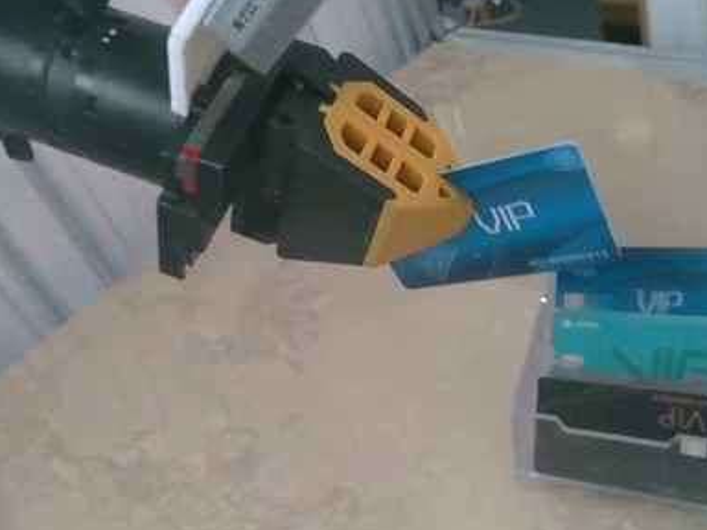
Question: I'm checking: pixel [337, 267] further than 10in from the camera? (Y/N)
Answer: Y

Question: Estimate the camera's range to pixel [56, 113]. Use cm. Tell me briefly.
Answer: Pixel [56, 113] appears at a camera distance of 25.1cm.

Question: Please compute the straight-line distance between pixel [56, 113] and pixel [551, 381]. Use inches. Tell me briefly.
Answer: Measured point to point, pixel [56, 113] and pixel [551, 381] are 11.1in apart.

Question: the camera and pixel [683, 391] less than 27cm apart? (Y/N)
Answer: N

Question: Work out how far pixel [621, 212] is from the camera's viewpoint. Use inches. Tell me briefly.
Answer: Seen from the camera, pixel [621, 212] lies at a depth of 21.9in.

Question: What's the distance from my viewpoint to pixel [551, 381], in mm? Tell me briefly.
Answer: Pixel [551, 381] lies at roughly 398mm from the camera.

